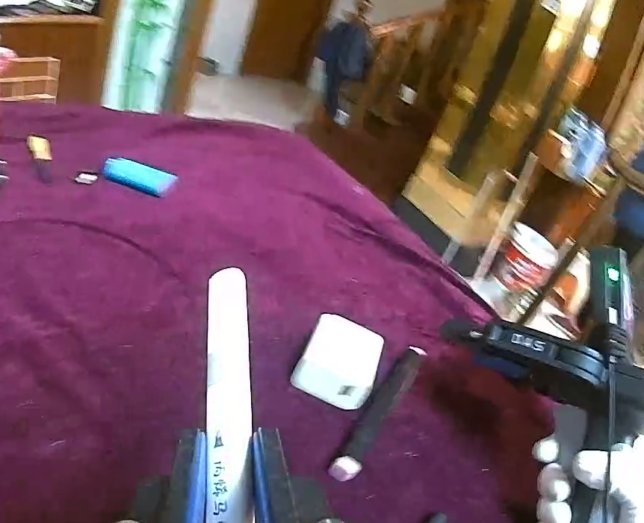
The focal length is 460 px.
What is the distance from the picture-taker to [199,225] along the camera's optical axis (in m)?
0.42

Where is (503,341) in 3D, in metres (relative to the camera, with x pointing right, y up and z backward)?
(0.121, -0.048, -0.283)

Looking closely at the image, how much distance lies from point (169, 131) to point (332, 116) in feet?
9.74

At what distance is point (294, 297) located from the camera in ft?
1.25

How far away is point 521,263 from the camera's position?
2.31 meters

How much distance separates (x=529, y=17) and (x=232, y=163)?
1902mm

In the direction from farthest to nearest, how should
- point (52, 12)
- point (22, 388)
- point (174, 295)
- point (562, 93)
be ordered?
point (562, 93), point (52, 12), point (174, 295), point (22, 388)

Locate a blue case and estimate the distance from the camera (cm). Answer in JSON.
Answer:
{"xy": [139, 175], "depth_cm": 43.8}

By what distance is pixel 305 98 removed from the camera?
4537 millimetres

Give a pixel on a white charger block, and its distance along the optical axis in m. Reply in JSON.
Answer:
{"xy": [338, 361], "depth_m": 0.294}

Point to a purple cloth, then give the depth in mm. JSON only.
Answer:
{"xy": [98, 326], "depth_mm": 272}

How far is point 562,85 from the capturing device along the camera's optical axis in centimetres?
189.2

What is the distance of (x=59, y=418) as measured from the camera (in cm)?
20.6

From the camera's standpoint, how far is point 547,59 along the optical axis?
1.77m

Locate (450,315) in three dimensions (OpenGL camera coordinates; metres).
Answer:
(0.132, -0.052, -0.457)

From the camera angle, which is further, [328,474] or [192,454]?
[328,474]

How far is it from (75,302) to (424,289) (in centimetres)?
34.1

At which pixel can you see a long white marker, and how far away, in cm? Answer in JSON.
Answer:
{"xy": [228, 416], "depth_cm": 11.7}

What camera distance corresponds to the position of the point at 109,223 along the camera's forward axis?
14.72 inches

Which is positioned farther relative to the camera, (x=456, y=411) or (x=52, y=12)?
(x=52, y=12)

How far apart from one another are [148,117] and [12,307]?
44.1 centimetres
